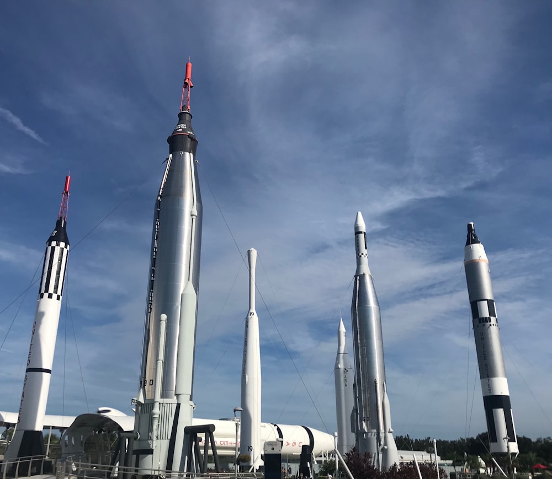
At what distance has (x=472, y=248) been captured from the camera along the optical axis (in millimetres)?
44719

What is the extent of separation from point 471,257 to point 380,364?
1415 centimetres

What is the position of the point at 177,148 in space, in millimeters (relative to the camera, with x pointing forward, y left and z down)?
(31328, 6157, -5691)

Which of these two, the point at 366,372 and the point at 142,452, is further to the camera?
the point at 366,372

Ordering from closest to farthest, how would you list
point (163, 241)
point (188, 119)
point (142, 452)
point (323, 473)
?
point (142, 452) → point (163, 241) → point (188, 119) → point (323, 473)

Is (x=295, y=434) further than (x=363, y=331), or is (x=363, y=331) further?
(x=295, y=434)

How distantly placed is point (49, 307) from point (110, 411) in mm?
14913

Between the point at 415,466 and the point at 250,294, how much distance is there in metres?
15.3

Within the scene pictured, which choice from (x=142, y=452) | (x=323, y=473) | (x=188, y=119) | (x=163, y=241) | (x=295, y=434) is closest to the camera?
(x=142, y=452)

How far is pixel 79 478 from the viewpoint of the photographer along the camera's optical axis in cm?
2484

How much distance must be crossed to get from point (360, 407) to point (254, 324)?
1038 centimetres

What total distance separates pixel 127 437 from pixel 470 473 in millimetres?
34267

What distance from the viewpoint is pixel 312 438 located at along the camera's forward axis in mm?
59875

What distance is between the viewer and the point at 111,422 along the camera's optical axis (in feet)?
96.7

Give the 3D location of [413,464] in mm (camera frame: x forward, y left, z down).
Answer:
(30250, -8309, 13588)

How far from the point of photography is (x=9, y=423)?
46.2 meters

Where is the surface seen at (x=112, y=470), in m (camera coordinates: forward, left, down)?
(25.28, 8.22, 11.66)

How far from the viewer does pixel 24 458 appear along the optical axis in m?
30.4

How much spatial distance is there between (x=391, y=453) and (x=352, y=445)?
9.62 m

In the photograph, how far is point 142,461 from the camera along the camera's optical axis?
23906 mm

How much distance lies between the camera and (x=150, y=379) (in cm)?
2558

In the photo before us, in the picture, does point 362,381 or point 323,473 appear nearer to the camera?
point 362,381

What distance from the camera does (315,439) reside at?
60375 mm
